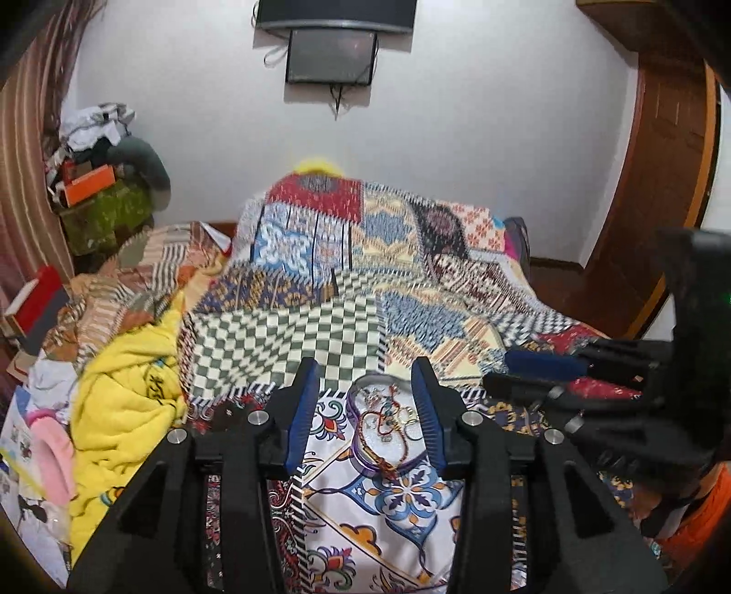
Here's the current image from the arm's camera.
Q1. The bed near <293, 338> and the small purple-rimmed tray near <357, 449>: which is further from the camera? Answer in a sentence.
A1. The bed is farther.

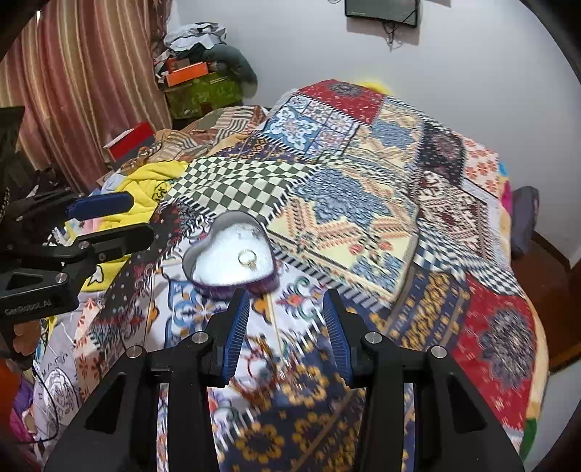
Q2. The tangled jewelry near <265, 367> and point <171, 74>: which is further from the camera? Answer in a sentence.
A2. Point <171, 74> is farther.

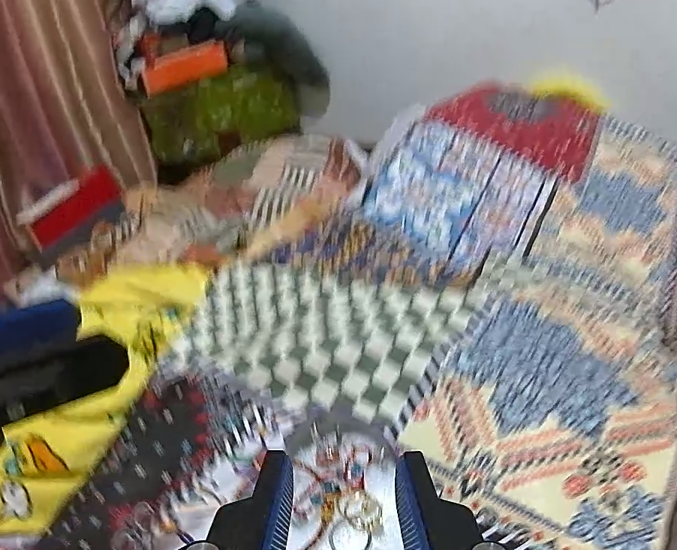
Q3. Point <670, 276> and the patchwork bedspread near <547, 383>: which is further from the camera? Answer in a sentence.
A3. Point <670, 276> is farther.

